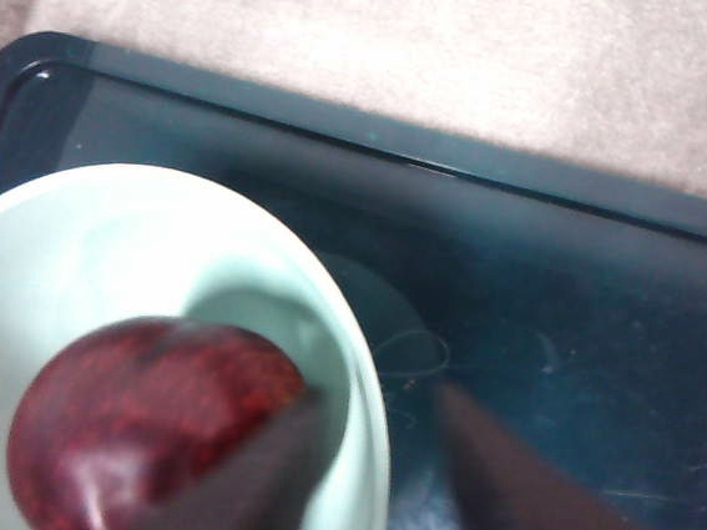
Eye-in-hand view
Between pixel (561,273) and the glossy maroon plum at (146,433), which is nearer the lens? glossy maroon plum at (146,433)
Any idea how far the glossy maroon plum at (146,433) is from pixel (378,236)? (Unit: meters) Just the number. 0.085
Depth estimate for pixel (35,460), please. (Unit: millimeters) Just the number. 109
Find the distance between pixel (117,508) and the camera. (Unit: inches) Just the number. 4.0
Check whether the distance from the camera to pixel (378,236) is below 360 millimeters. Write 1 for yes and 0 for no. 1
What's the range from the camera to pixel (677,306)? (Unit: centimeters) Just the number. 14.4
